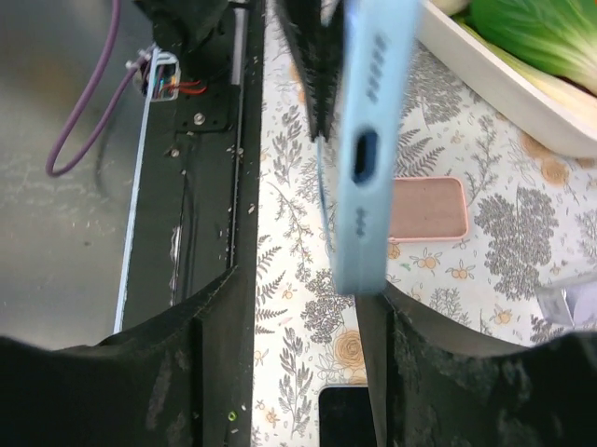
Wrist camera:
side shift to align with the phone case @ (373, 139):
16 millimetres right
